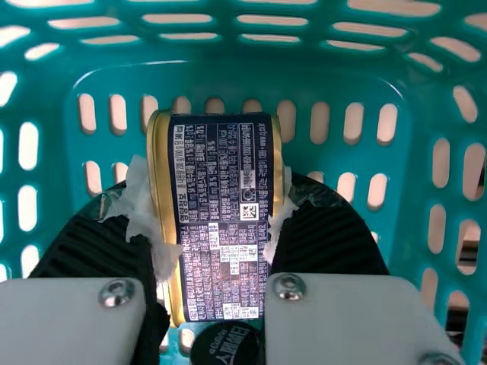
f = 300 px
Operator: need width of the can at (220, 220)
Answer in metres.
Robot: 0.044 metres.
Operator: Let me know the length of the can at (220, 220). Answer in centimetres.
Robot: 8.2 centimetres.
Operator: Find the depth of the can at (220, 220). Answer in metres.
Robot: 0.110 metres.
